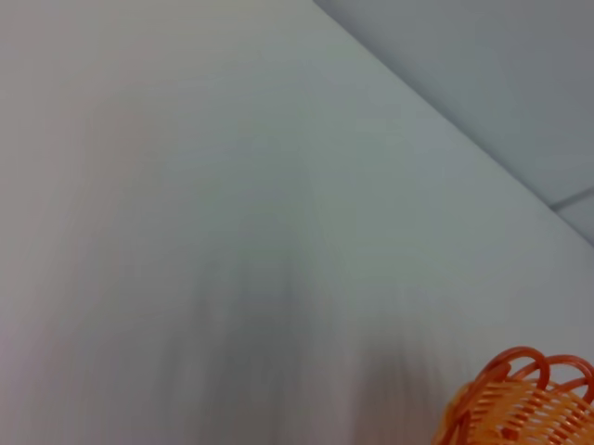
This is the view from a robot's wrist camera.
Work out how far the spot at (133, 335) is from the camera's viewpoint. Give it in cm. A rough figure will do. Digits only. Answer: 18
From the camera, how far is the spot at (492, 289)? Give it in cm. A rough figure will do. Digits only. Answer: 37
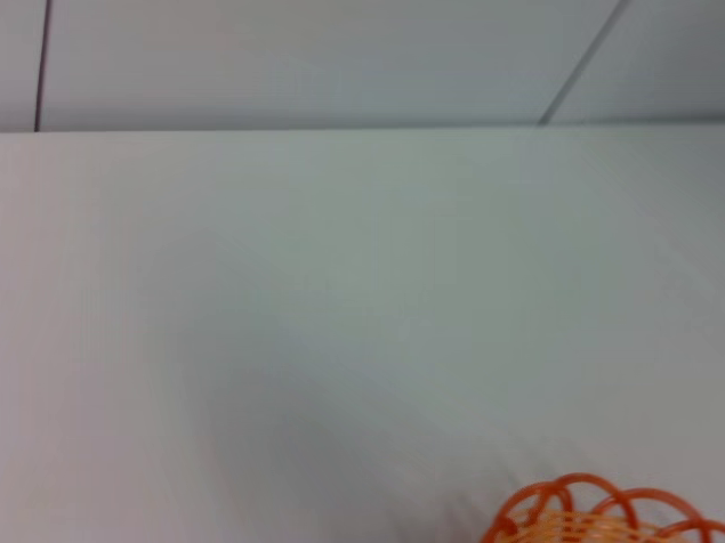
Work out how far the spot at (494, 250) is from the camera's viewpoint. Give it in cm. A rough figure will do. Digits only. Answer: 40
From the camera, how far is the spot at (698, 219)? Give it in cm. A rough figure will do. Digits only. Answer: 53
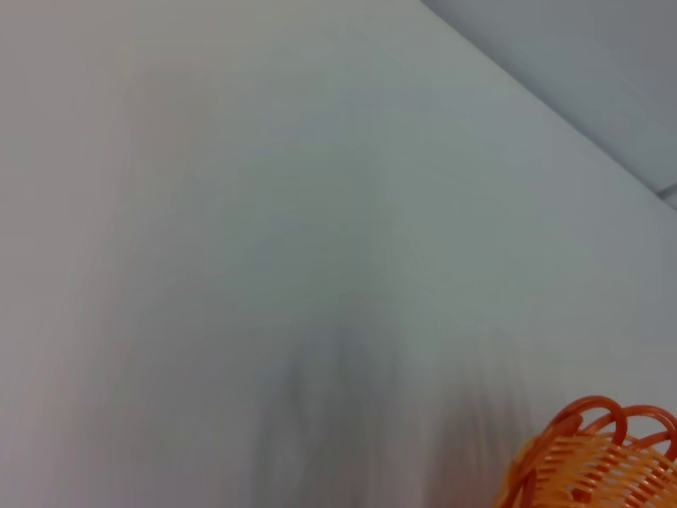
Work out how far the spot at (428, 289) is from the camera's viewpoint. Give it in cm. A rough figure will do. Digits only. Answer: 26
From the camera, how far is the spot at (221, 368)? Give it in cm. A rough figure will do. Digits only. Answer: 18
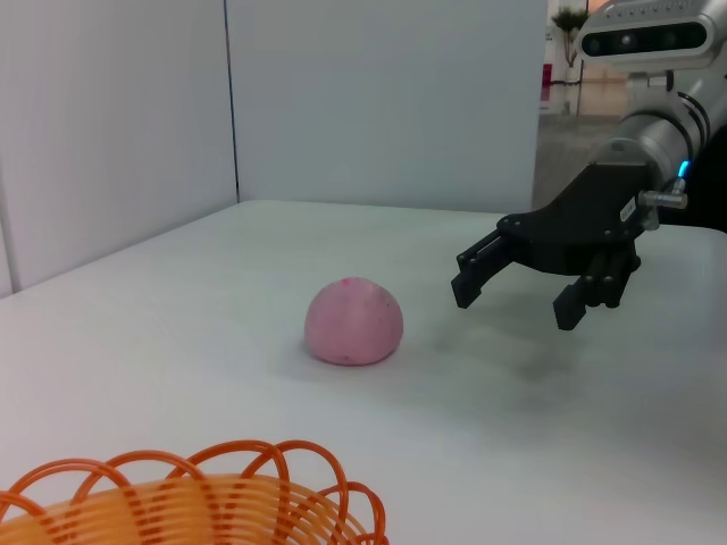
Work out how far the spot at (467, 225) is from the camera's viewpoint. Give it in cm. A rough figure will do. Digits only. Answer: 72
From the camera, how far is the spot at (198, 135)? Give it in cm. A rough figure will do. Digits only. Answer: 77
